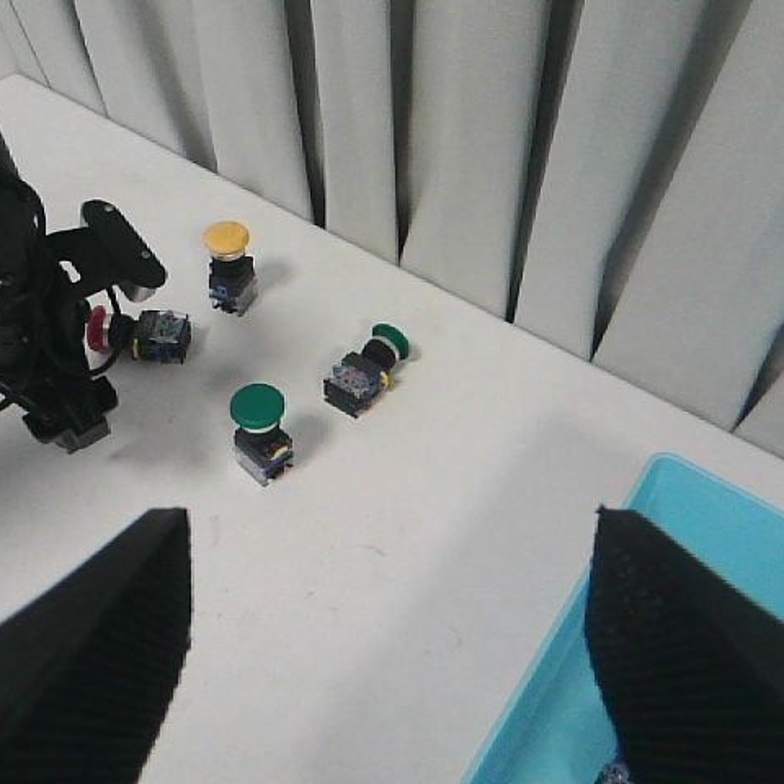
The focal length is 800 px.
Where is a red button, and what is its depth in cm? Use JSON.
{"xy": [120, 335], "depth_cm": 65.8}
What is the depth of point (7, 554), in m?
0.558
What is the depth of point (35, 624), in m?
0.080
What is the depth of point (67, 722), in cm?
7.4
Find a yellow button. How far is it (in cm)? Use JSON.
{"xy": [227, 245], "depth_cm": 66.1}
